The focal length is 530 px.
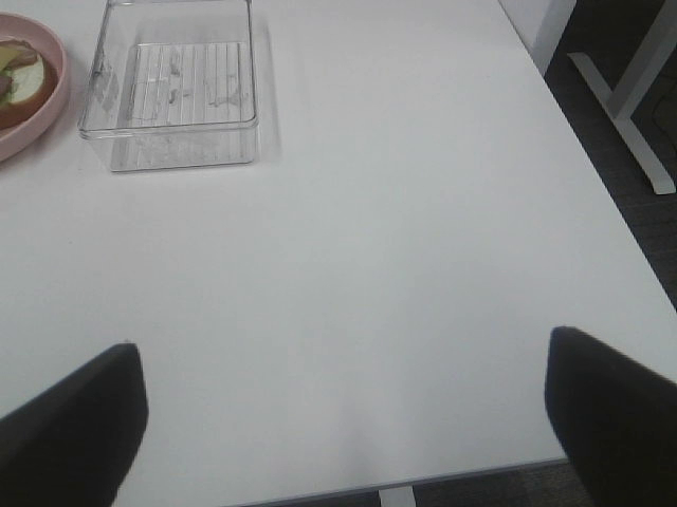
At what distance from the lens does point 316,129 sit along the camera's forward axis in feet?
1.55

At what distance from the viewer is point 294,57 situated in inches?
20.85

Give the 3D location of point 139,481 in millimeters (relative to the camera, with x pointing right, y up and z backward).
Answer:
(-113, -140, -304)

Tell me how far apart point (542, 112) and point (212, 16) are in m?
0.33

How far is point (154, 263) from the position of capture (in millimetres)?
386

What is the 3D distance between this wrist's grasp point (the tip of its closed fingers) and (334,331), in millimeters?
242

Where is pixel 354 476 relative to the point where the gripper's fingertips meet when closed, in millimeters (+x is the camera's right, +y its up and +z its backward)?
(9, -109, -188)

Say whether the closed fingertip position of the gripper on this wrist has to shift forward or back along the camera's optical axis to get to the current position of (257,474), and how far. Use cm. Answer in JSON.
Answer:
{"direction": "forward", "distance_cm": 18.7}

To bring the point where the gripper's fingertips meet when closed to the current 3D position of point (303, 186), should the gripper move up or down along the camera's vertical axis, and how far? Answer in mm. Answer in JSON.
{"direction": "up", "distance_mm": 71}

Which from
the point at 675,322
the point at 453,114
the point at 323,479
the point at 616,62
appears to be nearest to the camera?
the point at 323,479

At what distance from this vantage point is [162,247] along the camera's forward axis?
1.292 feet

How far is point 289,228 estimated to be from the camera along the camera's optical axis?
408mm

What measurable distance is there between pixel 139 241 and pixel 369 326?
0.18 metres

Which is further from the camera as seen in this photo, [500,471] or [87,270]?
[87,270]

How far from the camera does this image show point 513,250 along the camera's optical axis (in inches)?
15.87

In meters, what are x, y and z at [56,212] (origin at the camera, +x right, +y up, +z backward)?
(-0.216, 0.017, -0.409)

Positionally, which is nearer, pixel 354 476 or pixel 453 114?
pixel 354 476

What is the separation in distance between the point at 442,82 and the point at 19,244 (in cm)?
38.9

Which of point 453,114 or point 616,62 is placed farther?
point 616,62

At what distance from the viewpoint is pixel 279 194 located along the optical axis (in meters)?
0.43

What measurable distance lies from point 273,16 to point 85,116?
251 mm

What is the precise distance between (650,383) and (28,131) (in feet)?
1.52

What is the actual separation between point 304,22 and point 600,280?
0.39 metres

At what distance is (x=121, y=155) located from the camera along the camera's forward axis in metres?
0.42

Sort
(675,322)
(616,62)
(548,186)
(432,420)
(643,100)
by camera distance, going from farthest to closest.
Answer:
(616,62)
(643,100)
(548,186)
(675,322)
(432,420)

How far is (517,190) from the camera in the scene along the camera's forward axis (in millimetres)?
438

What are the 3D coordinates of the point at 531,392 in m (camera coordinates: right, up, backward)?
(0.123, -0.101, -0.341)
